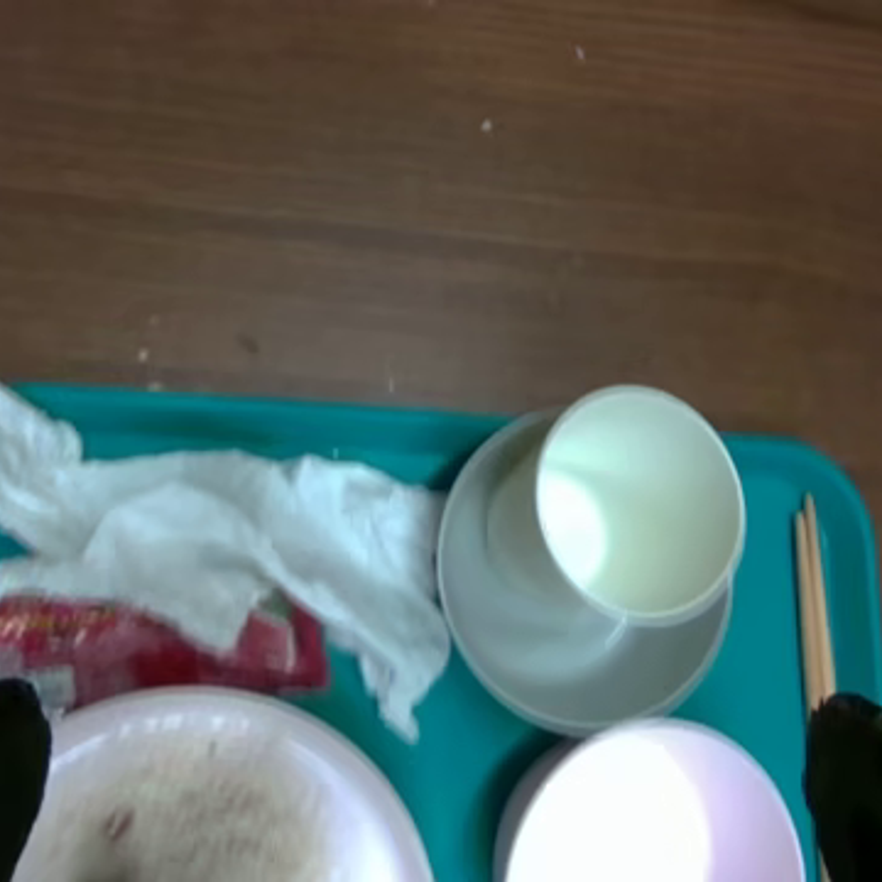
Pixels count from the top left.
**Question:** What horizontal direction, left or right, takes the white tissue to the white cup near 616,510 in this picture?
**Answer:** right

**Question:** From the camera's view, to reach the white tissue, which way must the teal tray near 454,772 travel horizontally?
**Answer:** left

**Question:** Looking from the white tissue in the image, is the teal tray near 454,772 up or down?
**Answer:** down

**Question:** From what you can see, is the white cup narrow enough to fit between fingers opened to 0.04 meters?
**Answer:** no

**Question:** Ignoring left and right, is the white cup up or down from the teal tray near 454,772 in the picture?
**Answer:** up

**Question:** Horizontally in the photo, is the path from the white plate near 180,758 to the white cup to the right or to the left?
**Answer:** right

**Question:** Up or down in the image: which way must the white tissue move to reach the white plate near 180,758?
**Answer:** down

